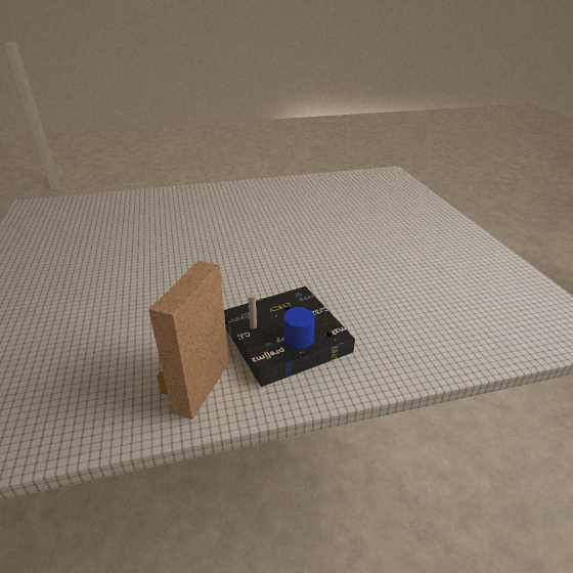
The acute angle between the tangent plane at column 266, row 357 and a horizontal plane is 0 degrees.
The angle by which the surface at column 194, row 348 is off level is 90 degrees.
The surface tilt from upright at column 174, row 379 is 0 degrees.
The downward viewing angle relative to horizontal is 35 degrees.
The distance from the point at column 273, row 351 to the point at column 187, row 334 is 18.4 centimeters.
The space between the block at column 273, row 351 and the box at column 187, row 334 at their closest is 2.7 centimeters.
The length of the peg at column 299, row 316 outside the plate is 4.8 centimeters.
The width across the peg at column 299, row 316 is 5.0 centimeters.
